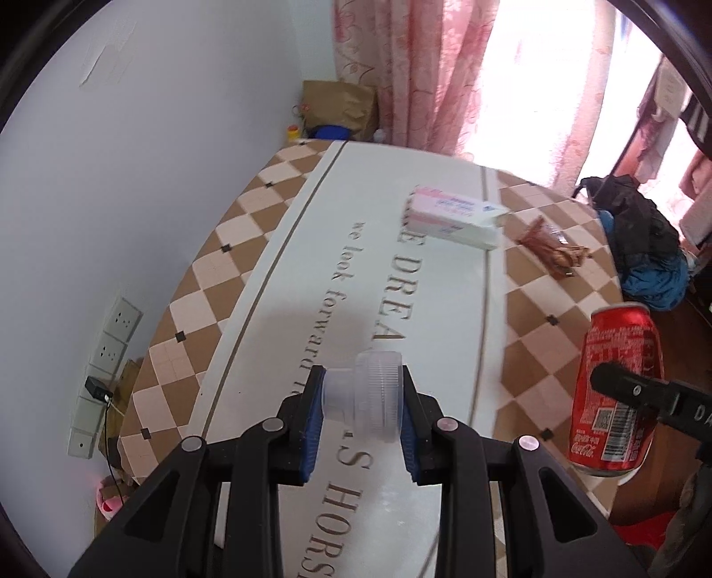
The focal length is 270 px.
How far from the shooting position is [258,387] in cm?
21.6

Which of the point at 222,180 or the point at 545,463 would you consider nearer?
the point at 545,463

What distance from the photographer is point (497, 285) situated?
0.802 feet

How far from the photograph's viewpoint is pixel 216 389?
216 millimetres

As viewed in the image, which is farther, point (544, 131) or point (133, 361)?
point (544, 131)

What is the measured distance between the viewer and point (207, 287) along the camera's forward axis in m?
0.266

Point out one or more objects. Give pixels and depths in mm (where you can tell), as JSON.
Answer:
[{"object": "flattened brown snack wrapper", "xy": [552, 249], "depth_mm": 244}, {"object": "small clear plastic cap", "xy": [378, 391]}, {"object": "table", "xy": [249, 285], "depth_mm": 263}]

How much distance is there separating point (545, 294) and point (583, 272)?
0.083 m

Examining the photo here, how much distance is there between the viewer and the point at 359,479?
178 mm

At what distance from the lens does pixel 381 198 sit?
0.306 m

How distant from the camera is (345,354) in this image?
22.5 centimetres

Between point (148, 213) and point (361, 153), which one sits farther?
point (148, 213)

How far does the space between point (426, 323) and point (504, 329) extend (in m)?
0.076

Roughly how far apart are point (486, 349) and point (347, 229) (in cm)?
18.4

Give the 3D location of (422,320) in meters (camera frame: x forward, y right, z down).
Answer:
(0.233, 0.056, 0.017)

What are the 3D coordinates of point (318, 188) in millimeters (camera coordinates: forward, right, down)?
(320, -49, -141)

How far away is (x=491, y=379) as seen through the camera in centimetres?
20.5

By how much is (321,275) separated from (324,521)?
22.2cm
